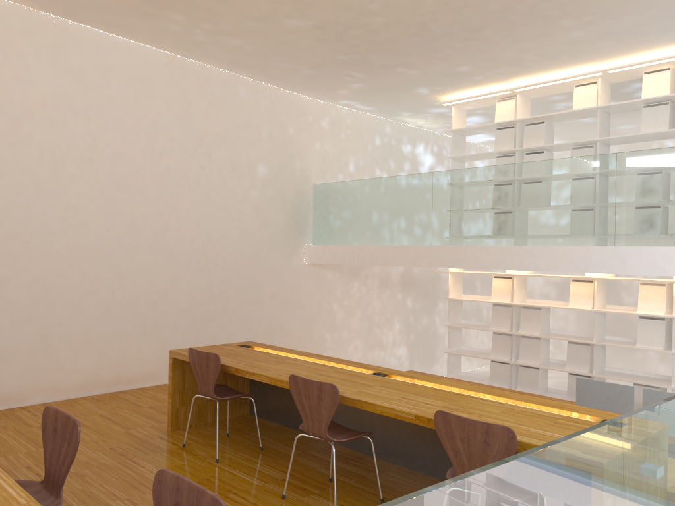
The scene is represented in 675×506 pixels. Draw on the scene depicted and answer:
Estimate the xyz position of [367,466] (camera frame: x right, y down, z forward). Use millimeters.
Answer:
(192, 1366, 3744)

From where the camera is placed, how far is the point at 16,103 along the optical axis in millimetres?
4942

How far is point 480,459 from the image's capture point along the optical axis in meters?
2.37

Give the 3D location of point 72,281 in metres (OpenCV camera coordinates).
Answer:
(-2.40, 0.25, 5.28)

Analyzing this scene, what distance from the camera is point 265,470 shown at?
3.64 m

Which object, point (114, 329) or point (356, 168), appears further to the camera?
point (356, 168)

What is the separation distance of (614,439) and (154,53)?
211 inches

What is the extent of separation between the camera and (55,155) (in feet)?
17.0

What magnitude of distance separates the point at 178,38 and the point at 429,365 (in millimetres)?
6004

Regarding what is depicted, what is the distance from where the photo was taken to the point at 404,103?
749cm

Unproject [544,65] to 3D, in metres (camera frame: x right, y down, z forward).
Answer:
(2.09, -1.89, 5.90)

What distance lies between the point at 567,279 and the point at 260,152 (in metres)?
6.33

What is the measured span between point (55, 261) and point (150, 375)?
147 centimetres

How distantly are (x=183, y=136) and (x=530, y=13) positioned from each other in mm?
3501

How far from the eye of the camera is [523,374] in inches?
259

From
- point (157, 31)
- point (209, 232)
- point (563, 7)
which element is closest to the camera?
point (563, 7)

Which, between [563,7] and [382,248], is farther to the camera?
[382,248]

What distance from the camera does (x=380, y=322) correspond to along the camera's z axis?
831 cm

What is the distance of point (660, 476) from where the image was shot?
2389mm

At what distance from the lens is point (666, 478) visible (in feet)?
7.97

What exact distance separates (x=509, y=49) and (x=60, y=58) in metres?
4.08

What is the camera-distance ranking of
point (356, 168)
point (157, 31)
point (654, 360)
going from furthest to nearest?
1. point (654, 360)
2. point (356, 168)
3. point (157, 31)

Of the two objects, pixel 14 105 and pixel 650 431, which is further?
pixel 14 105
